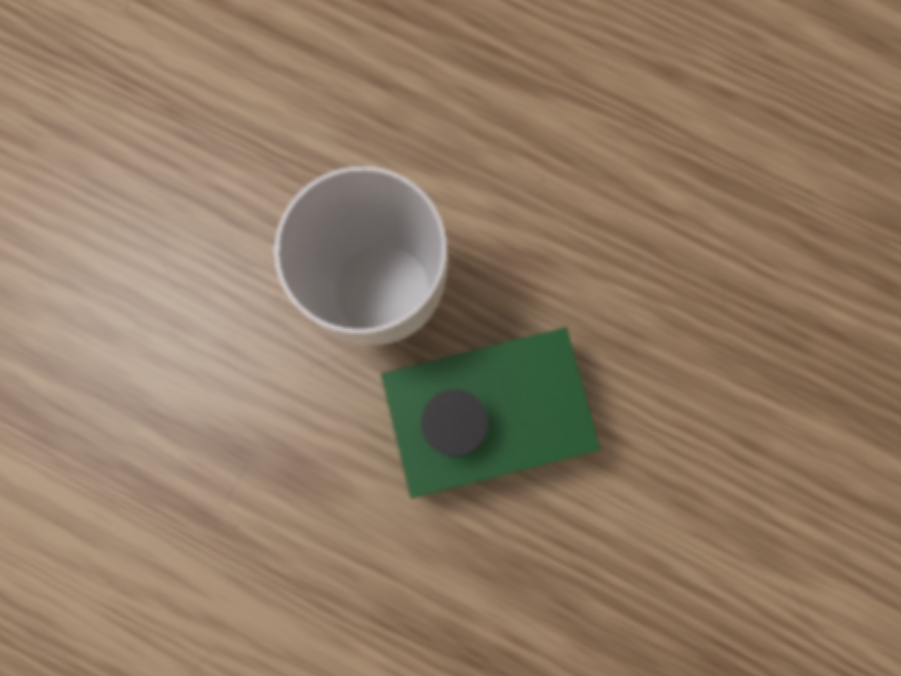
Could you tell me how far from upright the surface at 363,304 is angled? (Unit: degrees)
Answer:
90 deg
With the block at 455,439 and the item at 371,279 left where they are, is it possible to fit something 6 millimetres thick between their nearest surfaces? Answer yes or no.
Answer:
yes
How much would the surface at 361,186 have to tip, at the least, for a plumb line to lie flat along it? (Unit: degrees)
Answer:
2 deg
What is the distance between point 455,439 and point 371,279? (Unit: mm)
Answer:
91 millimetres
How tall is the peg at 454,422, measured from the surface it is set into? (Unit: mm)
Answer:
13 millimetres
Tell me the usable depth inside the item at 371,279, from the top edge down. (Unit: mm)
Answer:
68 millimetres
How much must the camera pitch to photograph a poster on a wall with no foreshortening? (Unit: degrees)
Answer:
80 deg
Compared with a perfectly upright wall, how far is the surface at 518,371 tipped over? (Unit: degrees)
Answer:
90 deg
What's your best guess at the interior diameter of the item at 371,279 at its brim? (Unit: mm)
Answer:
61 millimetres
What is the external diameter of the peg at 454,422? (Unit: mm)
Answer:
27 millimetres
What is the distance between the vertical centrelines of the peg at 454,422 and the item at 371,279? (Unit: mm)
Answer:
71 millimetres
